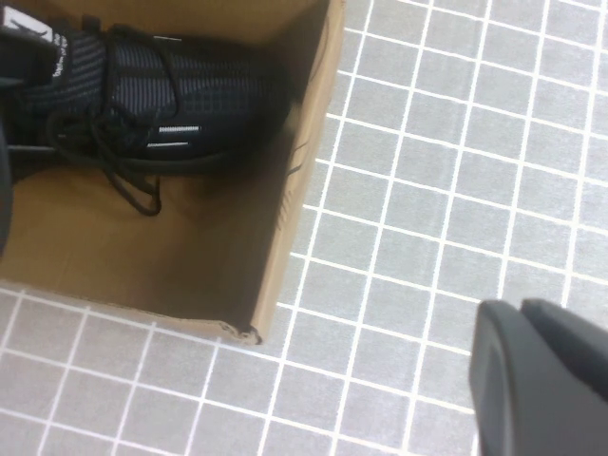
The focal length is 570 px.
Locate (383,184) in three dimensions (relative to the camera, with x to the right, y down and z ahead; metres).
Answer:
(0.068, -0.038, 0.444)

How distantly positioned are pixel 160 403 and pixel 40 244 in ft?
0.472

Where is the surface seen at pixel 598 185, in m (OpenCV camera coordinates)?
(0.237, -0.038, 0.452)

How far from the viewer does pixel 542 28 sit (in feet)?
1.592

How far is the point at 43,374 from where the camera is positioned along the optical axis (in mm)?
398

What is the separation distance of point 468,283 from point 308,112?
191 millimetres

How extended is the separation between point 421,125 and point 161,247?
0.737ft

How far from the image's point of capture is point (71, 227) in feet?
1.382

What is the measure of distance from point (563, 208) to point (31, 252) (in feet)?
1.313

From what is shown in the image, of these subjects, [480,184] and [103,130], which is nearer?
[103,130]

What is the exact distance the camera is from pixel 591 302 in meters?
0.429

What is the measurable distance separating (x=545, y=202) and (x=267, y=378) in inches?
9.92

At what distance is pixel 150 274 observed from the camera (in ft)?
1.364

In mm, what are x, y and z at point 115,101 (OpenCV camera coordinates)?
(-117, -86, 373)

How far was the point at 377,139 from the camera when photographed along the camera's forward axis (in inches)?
17.86

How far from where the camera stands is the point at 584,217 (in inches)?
17.53

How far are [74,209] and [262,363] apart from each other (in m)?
0.179

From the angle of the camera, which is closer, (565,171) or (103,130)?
(103,130)

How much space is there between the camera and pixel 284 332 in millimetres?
413

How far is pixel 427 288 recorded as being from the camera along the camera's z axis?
1.397 ft
